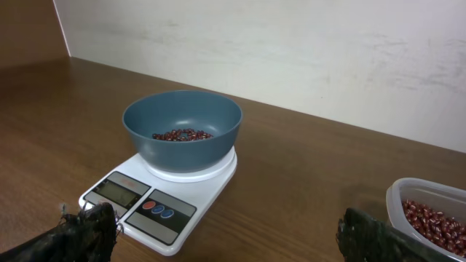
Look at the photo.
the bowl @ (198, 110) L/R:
Left
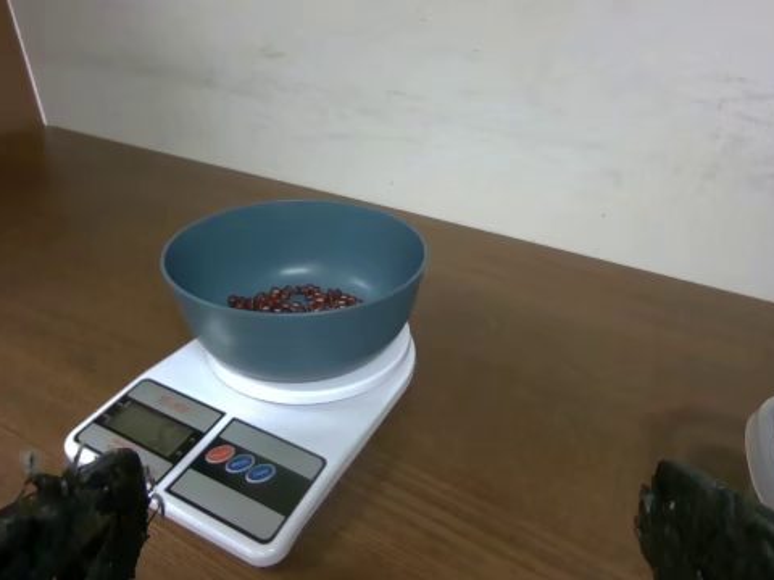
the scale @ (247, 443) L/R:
Left
